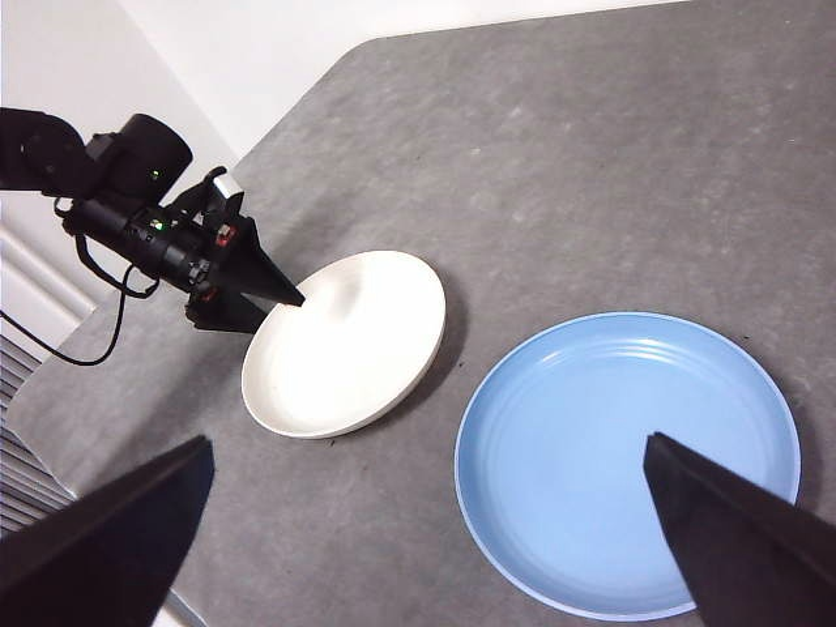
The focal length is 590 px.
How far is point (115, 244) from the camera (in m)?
0.466
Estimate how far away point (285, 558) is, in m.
0.427
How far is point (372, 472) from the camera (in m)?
0.443
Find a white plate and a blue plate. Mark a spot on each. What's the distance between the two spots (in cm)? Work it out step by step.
White plate: pixel (346, 342), depth ~ 53.8 cm
Blue plate: pixel (627, 463), depth ~ 36.7 cm
Offset across the image ~ 20.9 cm
Depth offset = 53.8 - 36.7 = 17.1 cm
Straight-line distance = sqrt(offset across the image**2 + depth offset**2) = sqrt(20.9**2 + 17.1**2) = 27.0 cm
